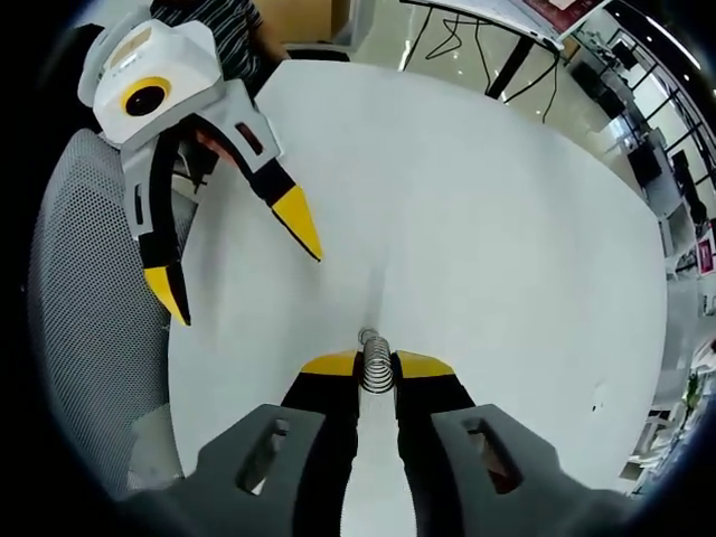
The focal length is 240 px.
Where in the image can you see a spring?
(377, 363)

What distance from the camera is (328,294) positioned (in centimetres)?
19.8

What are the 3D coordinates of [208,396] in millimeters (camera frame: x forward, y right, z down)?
(156, -149, 130)

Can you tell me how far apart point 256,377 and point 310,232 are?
0.14m

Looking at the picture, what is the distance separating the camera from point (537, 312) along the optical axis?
0.711 ft

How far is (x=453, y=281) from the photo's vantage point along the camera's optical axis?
0.21 m

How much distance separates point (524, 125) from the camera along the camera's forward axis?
0.937 ft

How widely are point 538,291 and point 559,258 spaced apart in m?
0.07

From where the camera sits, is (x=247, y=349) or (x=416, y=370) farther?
(x=247, y=349)

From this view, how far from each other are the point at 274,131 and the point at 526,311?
1.176 ft

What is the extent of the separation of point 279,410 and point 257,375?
0.454ft

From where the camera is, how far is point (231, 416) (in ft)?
0.51

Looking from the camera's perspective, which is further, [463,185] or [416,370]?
[463,185]

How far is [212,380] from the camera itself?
6.36 inches

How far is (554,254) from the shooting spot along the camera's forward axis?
23.7 centimetres

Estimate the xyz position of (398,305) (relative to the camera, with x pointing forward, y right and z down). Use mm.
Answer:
(202, 27, 41)

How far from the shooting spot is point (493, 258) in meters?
0.23

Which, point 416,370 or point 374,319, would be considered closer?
point 416,370
